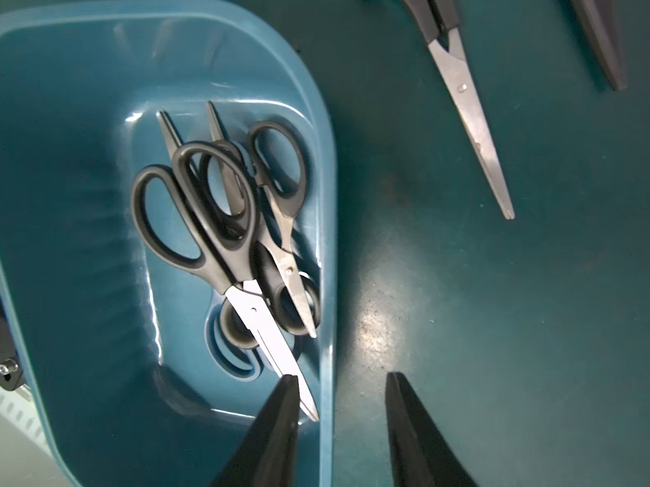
Figure out if the end effector must move up or down in its own image frame to point at the storage box at <42, 169>.
up
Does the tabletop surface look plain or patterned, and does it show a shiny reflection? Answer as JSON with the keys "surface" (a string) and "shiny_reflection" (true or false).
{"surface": "plain", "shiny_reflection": true}
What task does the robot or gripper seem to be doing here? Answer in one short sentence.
It seems to be gathering scissors into a container.
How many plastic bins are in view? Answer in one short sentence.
There is one plastic bin in view.
which way to nudge the arm for the storage box at <42, 169>, left or right
left
